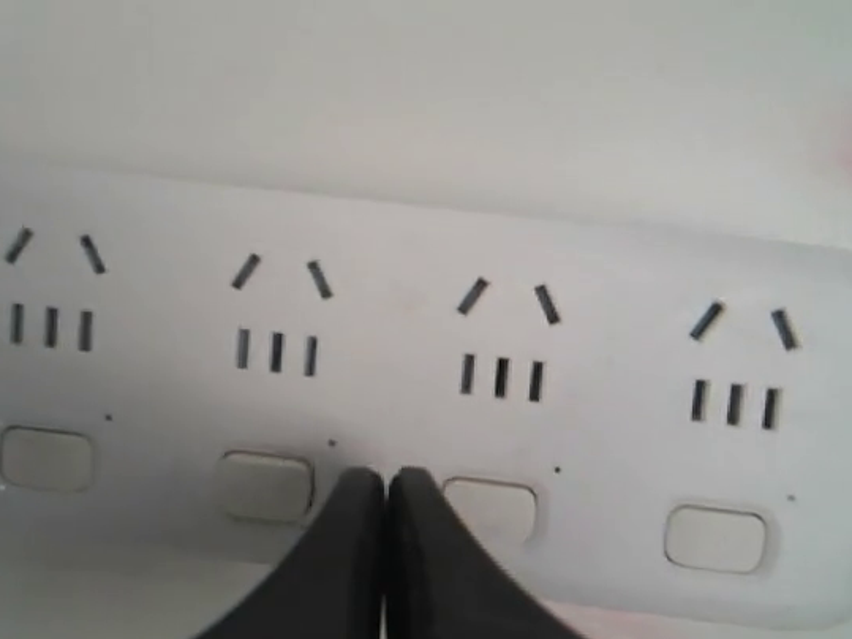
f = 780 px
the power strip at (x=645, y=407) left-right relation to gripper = right
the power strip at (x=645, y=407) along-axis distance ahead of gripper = 0.027 m
